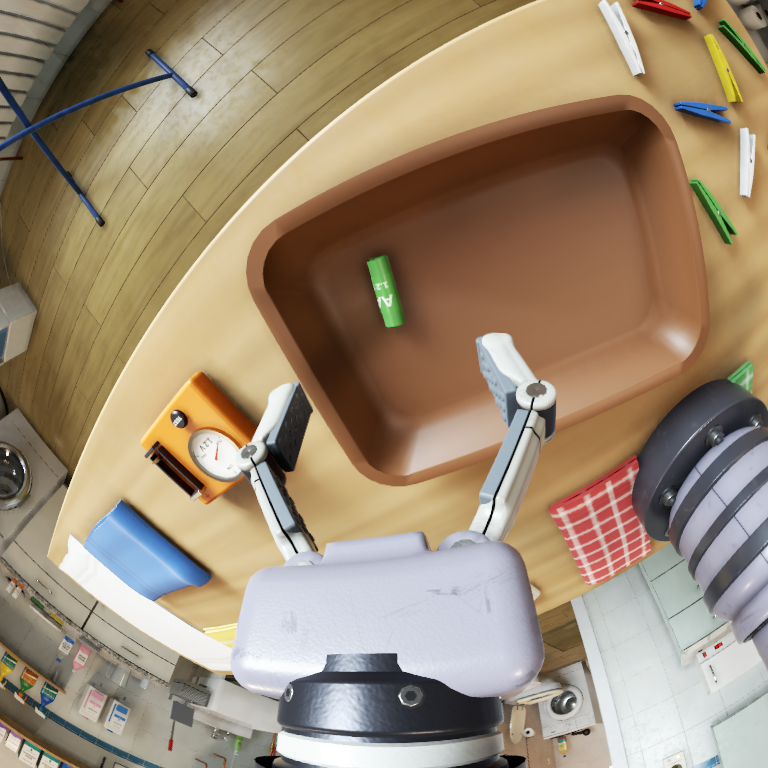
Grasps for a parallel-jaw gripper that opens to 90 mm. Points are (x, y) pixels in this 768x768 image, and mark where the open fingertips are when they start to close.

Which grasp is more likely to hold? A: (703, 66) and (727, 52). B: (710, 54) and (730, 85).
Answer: A

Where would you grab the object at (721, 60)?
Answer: [[703, 30], [738, 110]]

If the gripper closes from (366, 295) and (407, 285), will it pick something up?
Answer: Yes

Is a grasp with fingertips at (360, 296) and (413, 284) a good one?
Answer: Yes

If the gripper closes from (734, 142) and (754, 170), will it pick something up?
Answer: Yes

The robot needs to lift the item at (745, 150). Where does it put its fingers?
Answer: [[733, 154], [756, 172]]

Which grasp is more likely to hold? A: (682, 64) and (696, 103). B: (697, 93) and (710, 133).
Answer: B

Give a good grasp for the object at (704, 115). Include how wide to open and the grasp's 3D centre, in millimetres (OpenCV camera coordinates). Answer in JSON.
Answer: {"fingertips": [[695, 93], [705, 130]], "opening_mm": 36, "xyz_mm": [273, -235, 142]}

